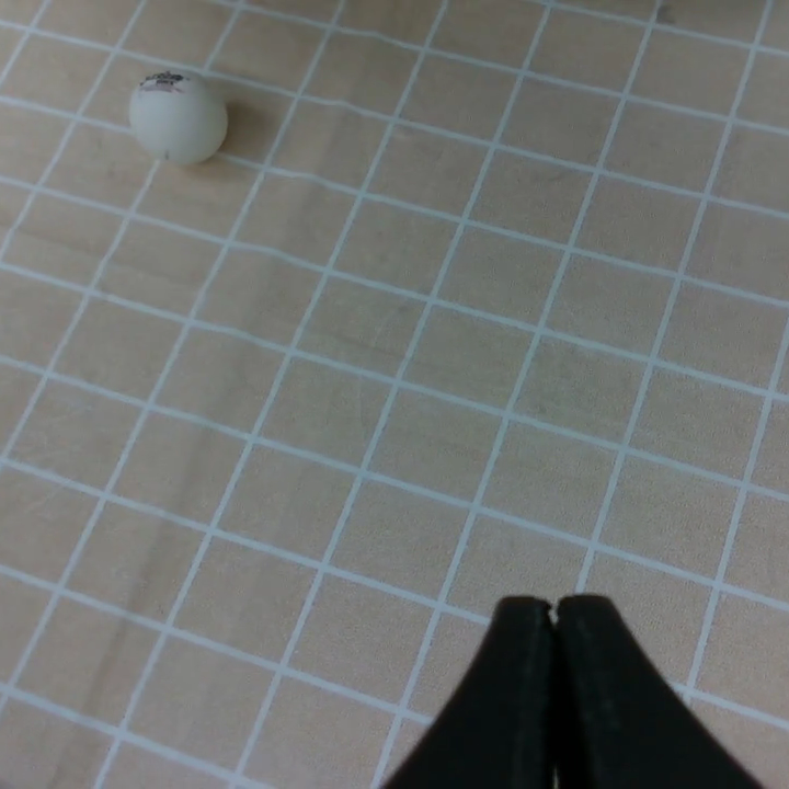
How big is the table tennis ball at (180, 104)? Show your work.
Real size: about 3.8 cm
Edge pixels: (167, 160), (189, 73)
Size in pixels = sqrt((189 - 167)^2 + (160 - 73)^2) = 90 px
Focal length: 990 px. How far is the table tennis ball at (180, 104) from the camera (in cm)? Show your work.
Depth = focal length * real size / size in pixels = 990 * 3.8 / 90 = 41.8 cm
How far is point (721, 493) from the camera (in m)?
0.38
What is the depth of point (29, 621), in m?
0.39
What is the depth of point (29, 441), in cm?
41.0
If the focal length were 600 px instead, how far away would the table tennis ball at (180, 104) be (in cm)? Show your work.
Depth = focal length * real size / size in pixels = 600 * 3.8 / 90 = 25.3 cm
